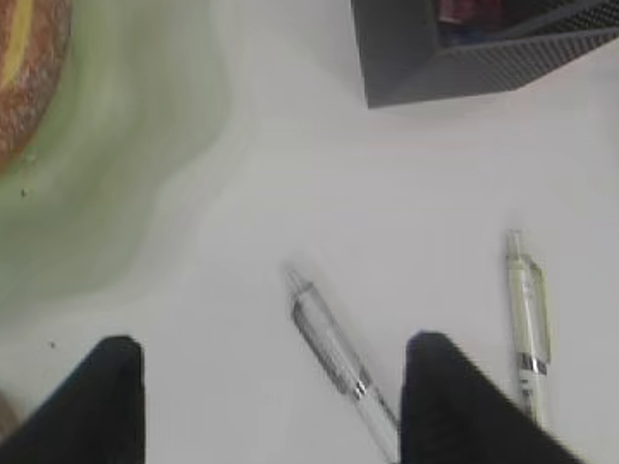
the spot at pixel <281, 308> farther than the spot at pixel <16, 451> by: 11.1 inches
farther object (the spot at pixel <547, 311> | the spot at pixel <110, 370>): The spot at pixel <547, 311>
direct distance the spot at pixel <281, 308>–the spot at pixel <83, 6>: 6.2 inches
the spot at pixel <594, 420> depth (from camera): 15.3 inches
